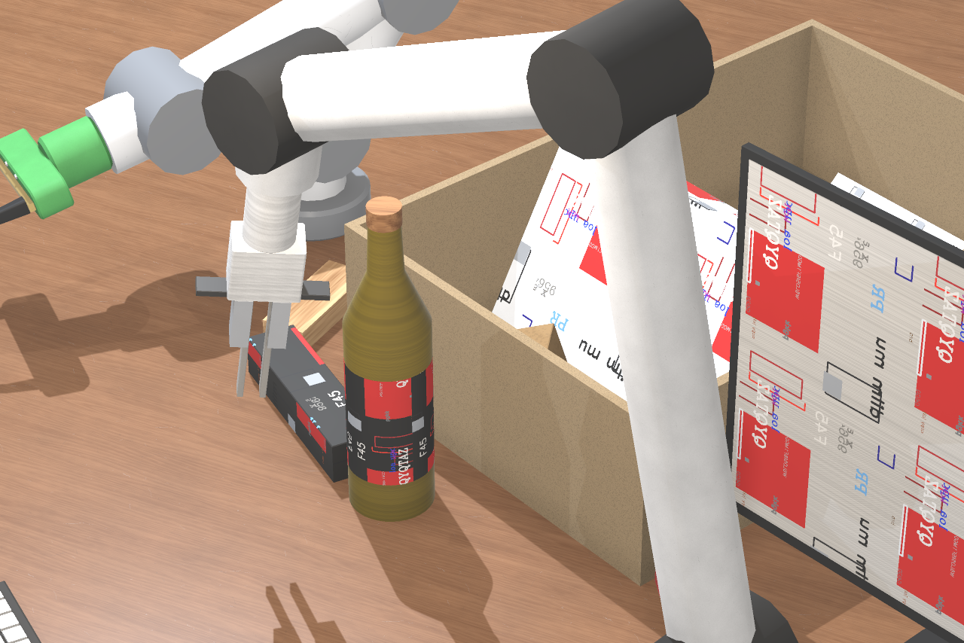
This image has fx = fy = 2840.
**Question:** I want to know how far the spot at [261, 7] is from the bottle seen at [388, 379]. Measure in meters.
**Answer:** 1.0 metres

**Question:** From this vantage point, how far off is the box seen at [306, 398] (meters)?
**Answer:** 2.6 metres

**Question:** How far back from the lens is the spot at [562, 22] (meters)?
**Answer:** 3.2 metres

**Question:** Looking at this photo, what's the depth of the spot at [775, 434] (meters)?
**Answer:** 2.3 metres

